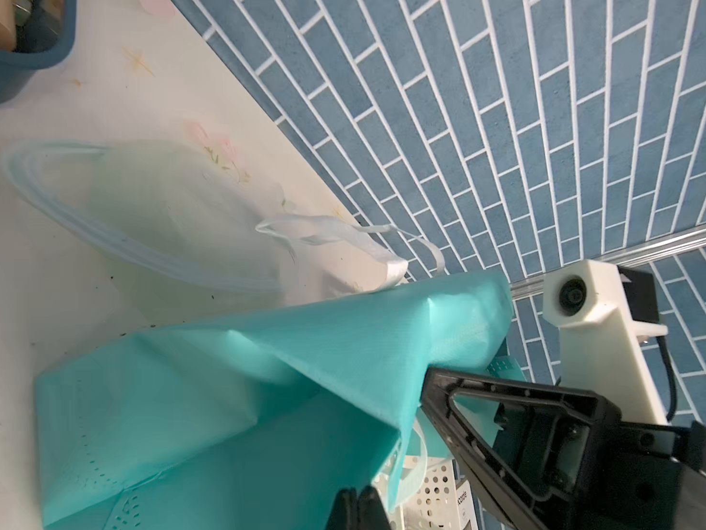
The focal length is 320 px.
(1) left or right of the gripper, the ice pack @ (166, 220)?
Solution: Left
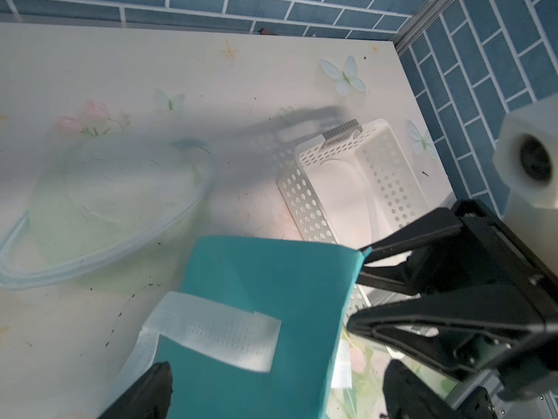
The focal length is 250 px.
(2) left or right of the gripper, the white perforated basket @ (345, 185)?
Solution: Right
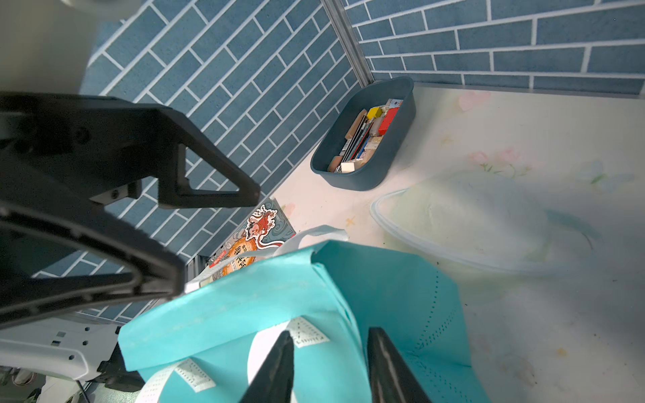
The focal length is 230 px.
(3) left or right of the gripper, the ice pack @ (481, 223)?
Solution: Right
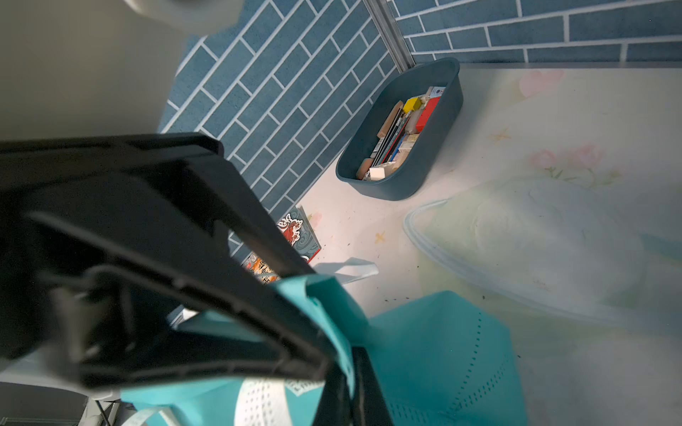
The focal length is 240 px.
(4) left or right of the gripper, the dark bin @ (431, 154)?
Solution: Right
